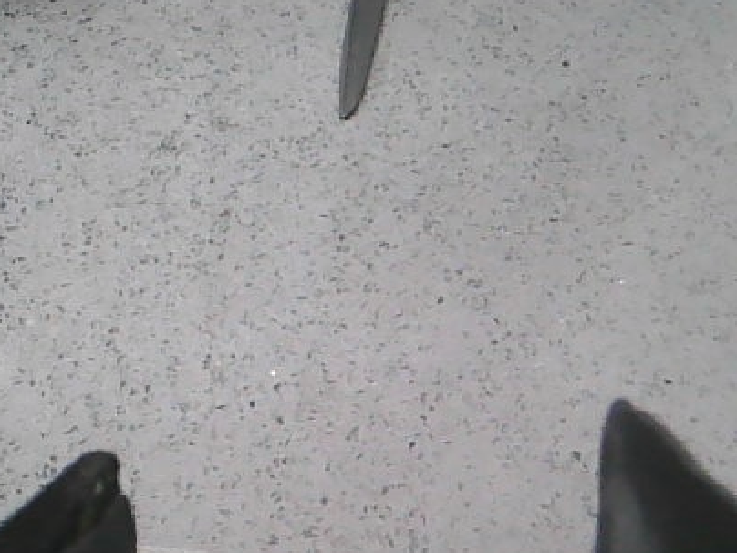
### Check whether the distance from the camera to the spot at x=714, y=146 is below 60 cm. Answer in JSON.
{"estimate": true}

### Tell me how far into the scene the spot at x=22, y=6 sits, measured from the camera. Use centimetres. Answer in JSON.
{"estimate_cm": 34.7}

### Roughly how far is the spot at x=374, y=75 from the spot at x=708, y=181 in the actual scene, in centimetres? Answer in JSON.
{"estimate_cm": 13.7}

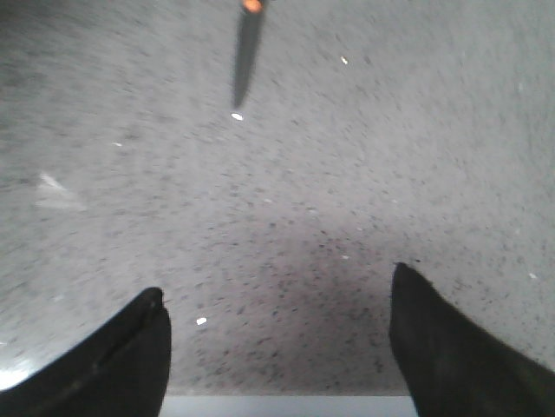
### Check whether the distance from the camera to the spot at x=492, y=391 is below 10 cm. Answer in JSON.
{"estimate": true}

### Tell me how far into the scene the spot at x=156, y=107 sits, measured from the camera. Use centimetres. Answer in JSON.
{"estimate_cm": 27.9}

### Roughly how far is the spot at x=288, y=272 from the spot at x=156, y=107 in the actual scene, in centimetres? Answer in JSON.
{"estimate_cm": 13.6}

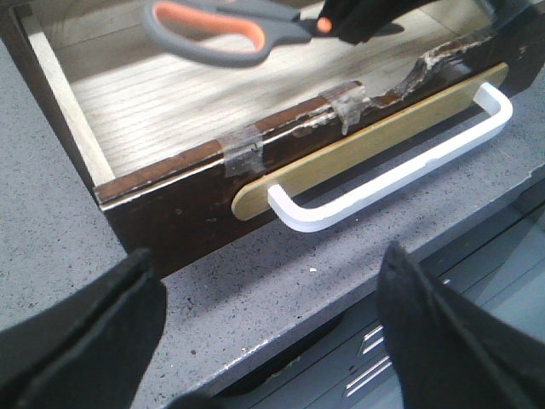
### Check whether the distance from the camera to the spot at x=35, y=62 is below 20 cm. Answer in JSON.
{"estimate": false}

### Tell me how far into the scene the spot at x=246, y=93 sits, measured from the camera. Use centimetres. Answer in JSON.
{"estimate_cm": 30.8}

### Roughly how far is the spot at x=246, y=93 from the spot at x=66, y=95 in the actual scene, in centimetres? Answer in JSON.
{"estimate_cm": 12.3}

